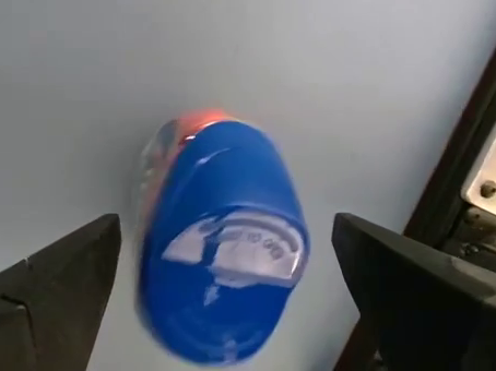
How far apart are the jaw tips and the blue medicine bottle seen at [221, 240] (cm)? Roughly is fine.
3

